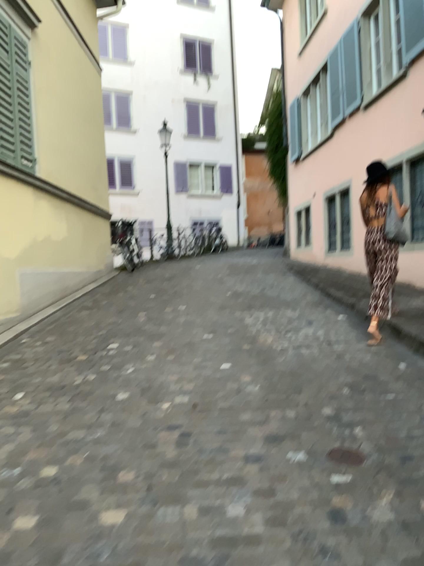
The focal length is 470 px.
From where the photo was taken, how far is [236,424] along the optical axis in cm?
279

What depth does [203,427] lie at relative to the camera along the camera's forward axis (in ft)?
9.10

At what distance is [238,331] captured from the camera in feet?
15.9

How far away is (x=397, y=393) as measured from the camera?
3158 millimetres

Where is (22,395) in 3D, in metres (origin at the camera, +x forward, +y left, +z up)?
(3.29, 1.31, -0.83)

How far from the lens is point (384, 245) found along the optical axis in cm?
449

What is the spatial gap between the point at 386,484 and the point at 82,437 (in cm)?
162

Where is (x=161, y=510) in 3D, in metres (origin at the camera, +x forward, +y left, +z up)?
(2.02, 0.21, -1.00)

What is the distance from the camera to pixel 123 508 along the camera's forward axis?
2.04m

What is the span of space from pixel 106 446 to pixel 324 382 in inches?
64.2

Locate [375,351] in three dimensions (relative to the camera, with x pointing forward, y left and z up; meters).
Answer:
(4.02, -1.40, -0.63)

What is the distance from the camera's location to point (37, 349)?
4.37 m

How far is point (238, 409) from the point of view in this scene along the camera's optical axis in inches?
118

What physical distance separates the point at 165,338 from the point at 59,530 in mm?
2794

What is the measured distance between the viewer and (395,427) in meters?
2.71

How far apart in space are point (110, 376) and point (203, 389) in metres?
0.78

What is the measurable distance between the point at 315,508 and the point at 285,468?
32cm
